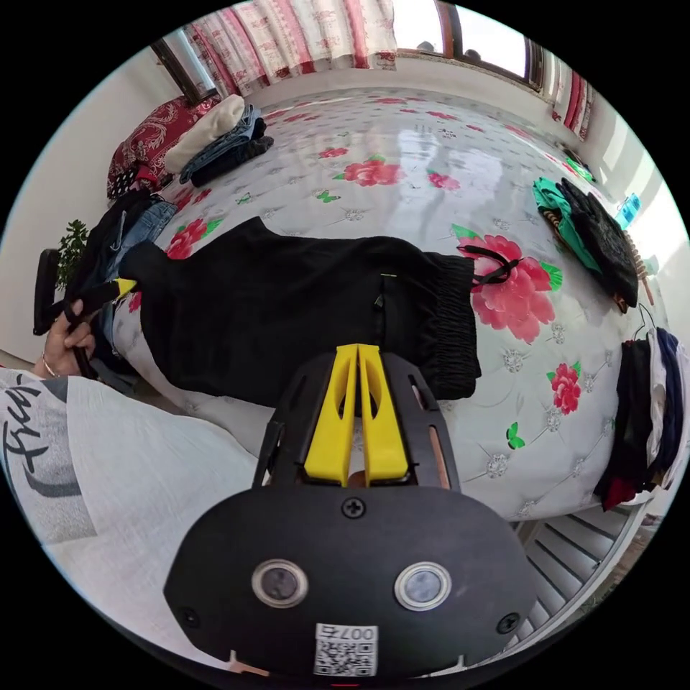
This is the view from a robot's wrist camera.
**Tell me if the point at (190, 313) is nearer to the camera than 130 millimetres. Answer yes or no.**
no

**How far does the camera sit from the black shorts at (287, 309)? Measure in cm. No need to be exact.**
about 25 centimetres

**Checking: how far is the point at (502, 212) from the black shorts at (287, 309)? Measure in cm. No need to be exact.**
about 44 centimetres

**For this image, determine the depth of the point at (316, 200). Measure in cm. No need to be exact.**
about 32 centimetres

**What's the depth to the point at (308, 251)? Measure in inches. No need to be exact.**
about 10 inches

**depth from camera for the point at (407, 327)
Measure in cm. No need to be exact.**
about 21 centimetres

